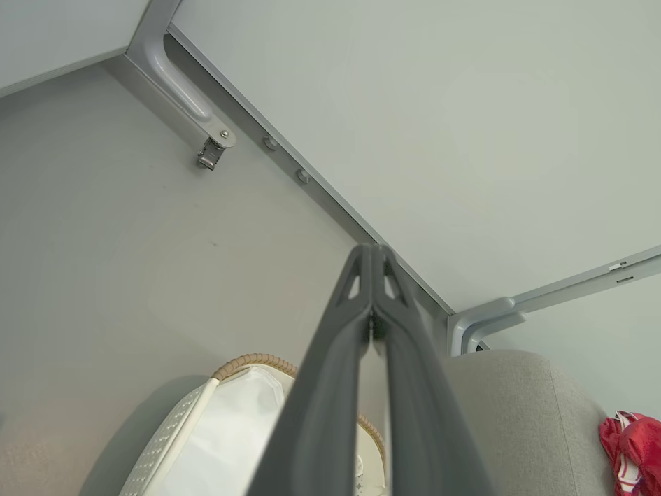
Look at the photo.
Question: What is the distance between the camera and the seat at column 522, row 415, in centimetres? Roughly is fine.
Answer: Close to 51 centimetres.

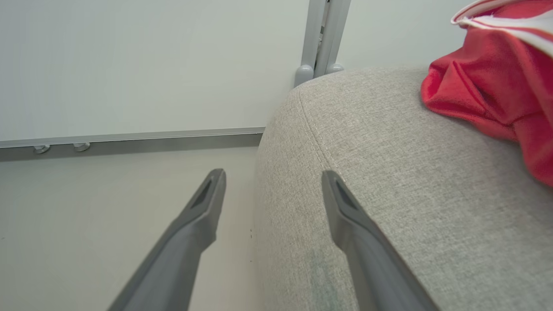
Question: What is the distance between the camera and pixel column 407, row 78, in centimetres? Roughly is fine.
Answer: Close to 22 centimetres.

